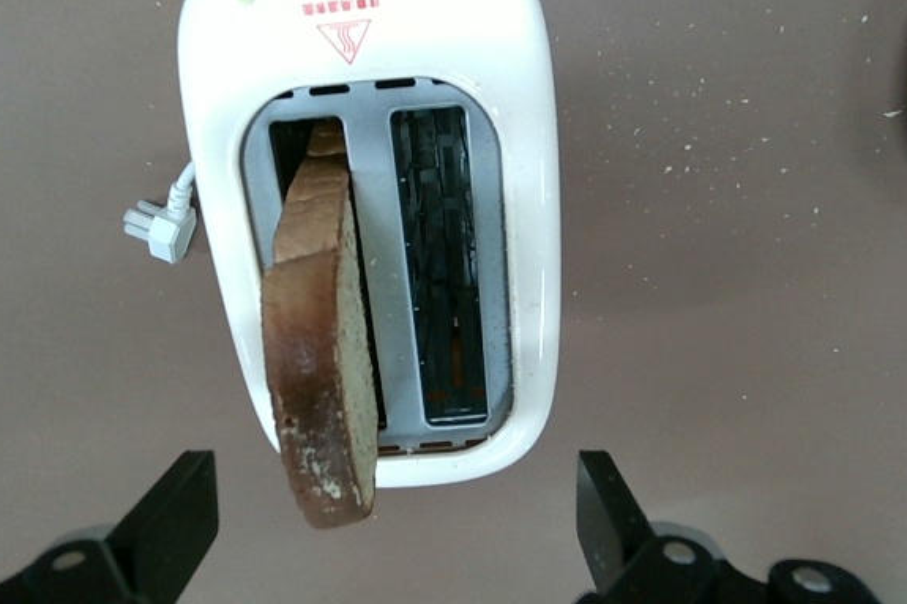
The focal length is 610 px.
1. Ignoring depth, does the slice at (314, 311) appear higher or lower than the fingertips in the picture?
The slice at (314, 311) is higher in the picture.
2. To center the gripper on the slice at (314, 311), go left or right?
With respect to the fingers, the slice at (314, 311) is located on the left.
